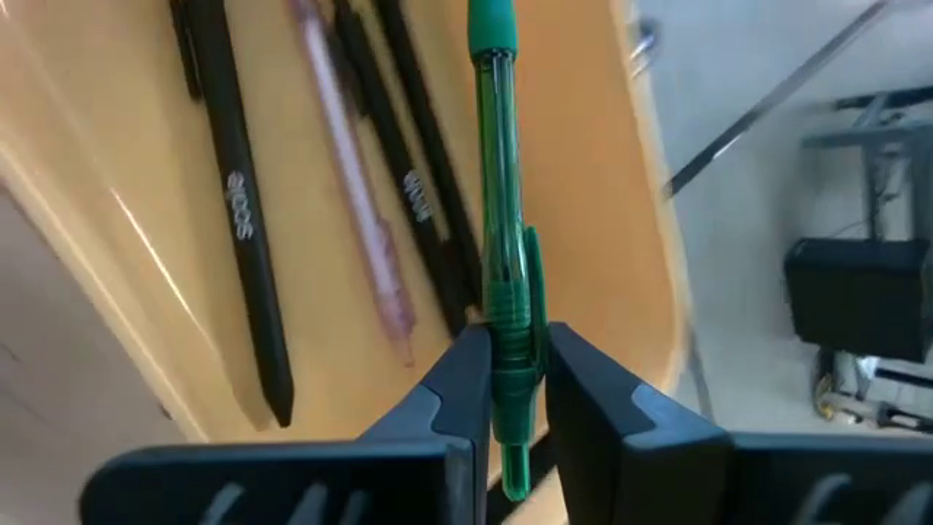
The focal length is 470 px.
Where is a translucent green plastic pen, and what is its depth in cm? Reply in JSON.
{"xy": [503, 277], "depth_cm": 10.1}
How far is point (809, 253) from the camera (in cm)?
220.4
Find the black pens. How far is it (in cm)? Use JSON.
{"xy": [241, 219], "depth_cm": 14.9}
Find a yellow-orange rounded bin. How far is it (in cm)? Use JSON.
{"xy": [133, 263], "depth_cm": 13.4}
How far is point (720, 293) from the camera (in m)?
1.913
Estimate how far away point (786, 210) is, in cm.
214.4
